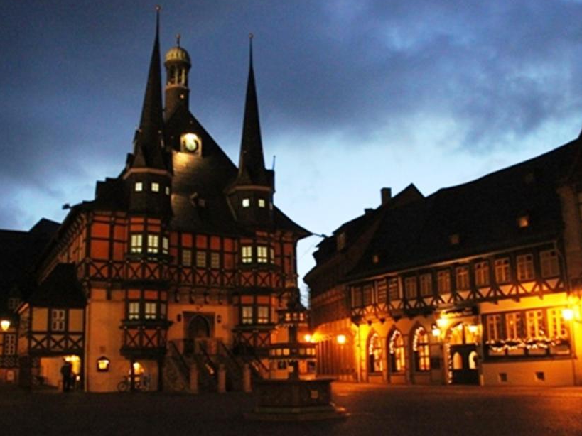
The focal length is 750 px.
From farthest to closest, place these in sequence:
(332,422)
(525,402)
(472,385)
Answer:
1. (472,385)
2. (525,402)
3. (332,422)

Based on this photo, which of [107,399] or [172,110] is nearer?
[107,399]

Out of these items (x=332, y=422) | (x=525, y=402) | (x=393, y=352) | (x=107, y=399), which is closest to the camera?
(x=332, y=422)

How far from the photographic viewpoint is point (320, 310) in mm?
62586

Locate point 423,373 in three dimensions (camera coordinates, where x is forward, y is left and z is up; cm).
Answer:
(4408, -775, -910)

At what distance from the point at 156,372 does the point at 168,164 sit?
12.6 meters

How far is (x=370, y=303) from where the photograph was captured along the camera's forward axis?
159ft

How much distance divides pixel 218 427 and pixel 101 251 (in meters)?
28.1

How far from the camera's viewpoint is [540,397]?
25.9 meters

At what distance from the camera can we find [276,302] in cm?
4906

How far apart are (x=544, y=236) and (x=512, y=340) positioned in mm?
5609

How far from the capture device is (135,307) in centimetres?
4325

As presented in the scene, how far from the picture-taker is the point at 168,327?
144ft

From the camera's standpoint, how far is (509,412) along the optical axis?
1923 centimetres

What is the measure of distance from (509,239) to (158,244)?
19.9m

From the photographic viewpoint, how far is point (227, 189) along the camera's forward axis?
1981 inches

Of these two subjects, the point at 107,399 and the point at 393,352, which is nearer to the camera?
the point at 107,399

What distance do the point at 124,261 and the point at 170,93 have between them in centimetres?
1765

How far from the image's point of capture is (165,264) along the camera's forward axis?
44323 mm

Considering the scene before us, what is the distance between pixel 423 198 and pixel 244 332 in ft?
50.1

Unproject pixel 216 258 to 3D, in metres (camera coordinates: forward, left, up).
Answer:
(47.69, 4.72, -2.54)

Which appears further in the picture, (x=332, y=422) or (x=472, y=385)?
(x=472, y=385)

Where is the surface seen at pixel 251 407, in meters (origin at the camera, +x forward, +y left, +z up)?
(23.86, 1.26, -6.03)
